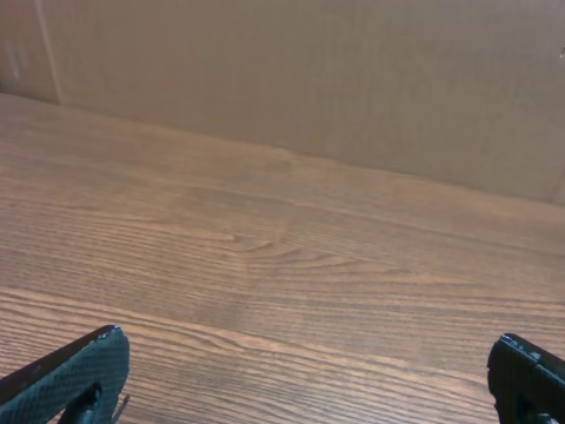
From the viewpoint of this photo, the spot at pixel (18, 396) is 0.065 metres away.
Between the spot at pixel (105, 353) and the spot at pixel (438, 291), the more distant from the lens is the spot at pixel (438, 291).
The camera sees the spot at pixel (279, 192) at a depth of 0.498 metres.
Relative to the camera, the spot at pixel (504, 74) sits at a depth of 0.500 metres.
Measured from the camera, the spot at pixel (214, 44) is 0.543 metres away.
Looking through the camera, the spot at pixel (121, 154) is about 0.525 metres away.
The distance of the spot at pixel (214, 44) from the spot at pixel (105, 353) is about 0.529 metres.
